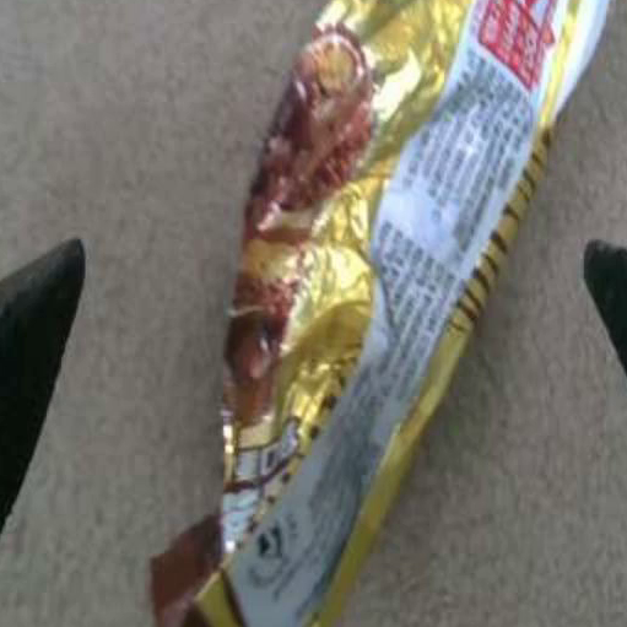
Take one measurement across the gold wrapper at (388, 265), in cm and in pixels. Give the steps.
Physical size ≈ 6.5 cm
Edges: (245, 203), (483, 306)
Apparent size = √((483 − 245)² + (306 − 203)²) = 259 px
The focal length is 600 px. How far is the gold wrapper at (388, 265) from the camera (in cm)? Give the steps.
Depth = focal length × physical size ÷ apparent size = 600 × 6.5 ÷ 259 = 15.1 cm
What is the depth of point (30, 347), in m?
0.100
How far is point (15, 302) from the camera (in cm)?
9.8
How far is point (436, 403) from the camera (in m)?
0.151
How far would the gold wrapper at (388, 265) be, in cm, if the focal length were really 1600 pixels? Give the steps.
Depth = focal length × physical size ÷ apparent size = 1600 × 6.5 ÷ 259 = 40.2 cm
